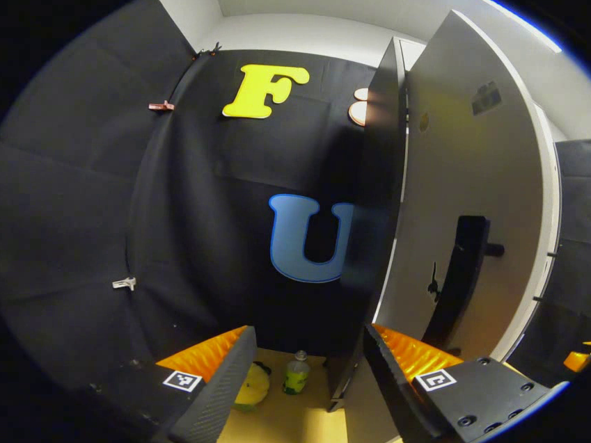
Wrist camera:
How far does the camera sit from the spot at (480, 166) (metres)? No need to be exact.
about 0.16 m
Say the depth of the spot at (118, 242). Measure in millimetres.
about 577 mm
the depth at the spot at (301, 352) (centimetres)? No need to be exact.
about 50 cm
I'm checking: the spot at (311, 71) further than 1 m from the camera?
no
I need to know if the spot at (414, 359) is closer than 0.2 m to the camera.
yes
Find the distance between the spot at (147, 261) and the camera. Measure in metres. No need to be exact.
about 0.68 m
